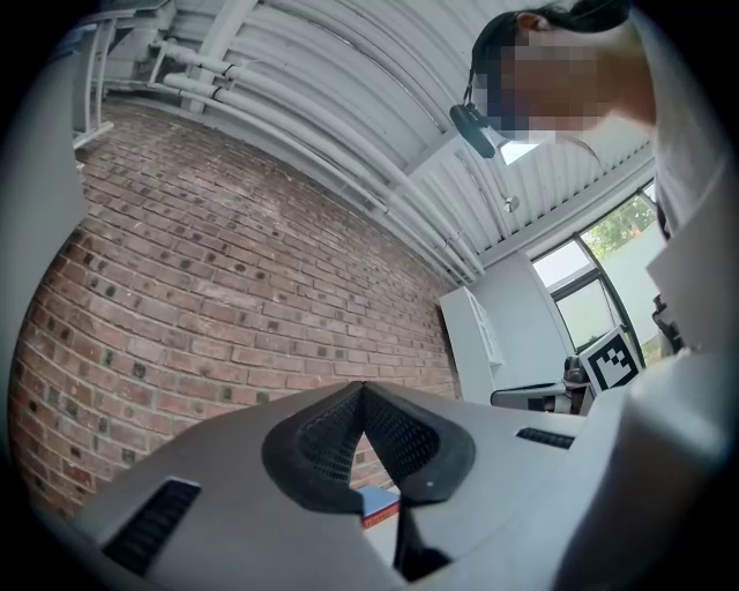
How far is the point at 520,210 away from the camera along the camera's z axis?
1.83m

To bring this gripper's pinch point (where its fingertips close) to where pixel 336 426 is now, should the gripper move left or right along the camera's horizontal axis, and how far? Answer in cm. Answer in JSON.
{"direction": "left", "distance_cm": 2.4}

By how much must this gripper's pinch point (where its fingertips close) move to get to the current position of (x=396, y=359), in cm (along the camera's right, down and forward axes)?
(14.8, 29.8, 79.4)

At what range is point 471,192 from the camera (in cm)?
165.3

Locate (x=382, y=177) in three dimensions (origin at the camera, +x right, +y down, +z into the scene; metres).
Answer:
(0.139, -1.100, 1.435)

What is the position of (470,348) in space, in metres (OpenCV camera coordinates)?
(0.797, 0.412, 1.206)

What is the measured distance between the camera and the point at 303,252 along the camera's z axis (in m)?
0.79

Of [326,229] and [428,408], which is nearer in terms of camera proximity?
[428,408]

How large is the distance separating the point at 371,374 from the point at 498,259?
2755mm

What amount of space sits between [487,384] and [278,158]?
2208mm

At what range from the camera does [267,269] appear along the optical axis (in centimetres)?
62.3

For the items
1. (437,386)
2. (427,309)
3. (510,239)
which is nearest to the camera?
(437,386)

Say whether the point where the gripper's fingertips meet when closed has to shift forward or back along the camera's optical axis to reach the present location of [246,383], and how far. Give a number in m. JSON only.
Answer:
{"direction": "forward", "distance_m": 0.306}

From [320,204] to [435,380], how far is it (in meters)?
1.42

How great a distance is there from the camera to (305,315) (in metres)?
0.66

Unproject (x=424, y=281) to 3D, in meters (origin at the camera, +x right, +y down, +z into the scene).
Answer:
(0.564, -0.140, 1.686)

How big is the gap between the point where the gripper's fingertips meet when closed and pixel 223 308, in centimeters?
58.0

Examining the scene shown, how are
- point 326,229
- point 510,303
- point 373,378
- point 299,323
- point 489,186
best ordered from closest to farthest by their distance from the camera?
point 299,323, point 373,378, point 326,229, point 489,186, point 510,303

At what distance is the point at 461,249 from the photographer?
1919 mm

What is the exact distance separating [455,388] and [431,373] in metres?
0.39

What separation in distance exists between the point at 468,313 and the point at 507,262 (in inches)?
69.59

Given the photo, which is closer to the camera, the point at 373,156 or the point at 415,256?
the point at 373,156

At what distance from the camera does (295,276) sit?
2.300 ft

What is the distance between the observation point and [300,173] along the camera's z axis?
107.3 centimetres

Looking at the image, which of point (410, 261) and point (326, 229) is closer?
point (326, 229)

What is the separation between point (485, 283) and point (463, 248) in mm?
989

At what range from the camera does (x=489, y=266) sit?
2.47 meters
